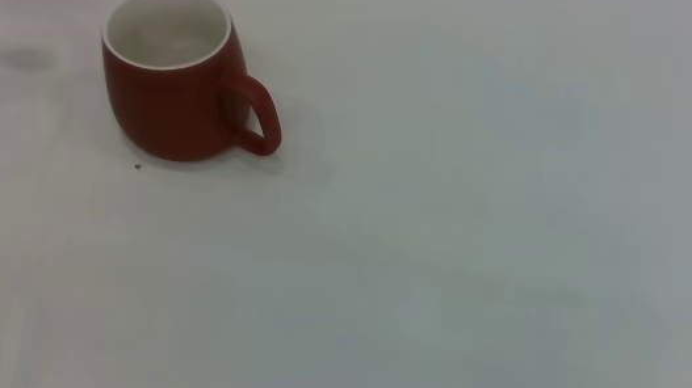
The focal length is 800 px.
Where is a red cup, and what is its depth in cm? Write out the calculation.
Pixel: (176, 88)
Edge pixels: (107, 93), (245, 65)
Span in the image = sqrt((245 - 107)^2 + (93 - 65)^2) = 141 px
True span ≈ 9.3 cm
Depth = focal length * true span / span in the image = 800 * 9.3 / 141 = 52.8 cm
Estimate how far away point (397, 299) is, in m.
0.541
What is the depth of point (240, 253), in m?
0.548
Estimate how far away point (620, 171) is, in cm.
61.5
